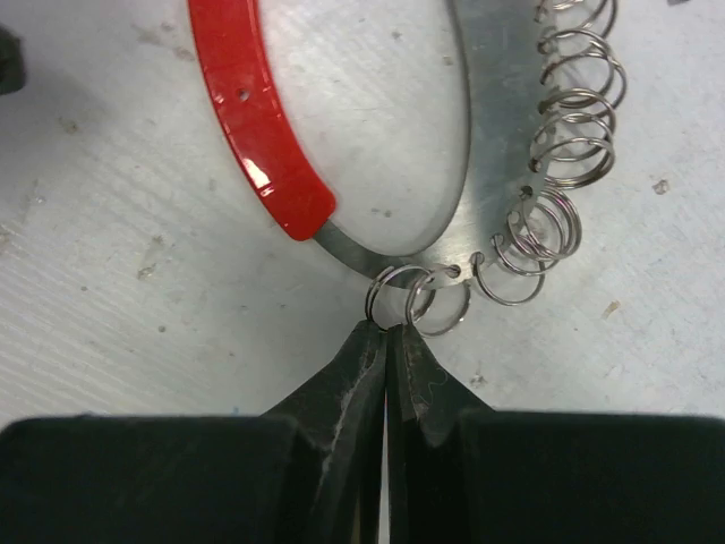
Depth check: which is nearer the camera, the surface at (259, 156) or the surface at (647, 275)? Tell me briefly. Going with the surface at (259, 156).
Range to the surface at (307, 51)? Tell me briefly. The camera is 13.1 centimetres from the surface at (307, 51).
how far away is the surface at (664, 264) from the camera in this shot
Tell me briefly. It's 15.9 centimetres away.
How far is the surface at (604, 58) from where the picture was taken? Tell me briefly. About 13.9 centimetres.
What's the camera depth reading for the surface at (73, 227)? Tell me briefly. 13.8 centimetres, roughly.
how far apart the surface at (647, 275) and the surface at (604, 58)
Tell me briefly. About 7.2 centimetres.
